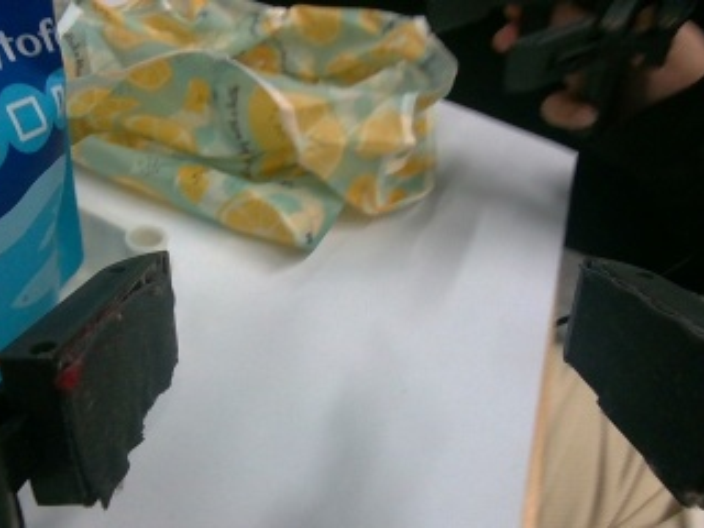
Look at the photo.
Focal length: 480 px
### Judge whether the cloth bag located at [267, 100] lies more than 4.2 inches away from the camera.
yes

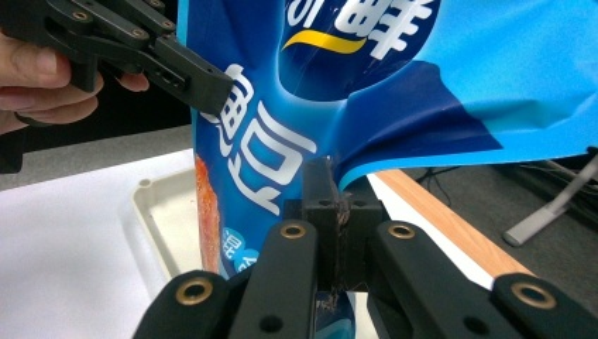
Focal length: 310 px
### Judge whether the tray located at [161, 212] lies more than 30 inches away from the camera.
no

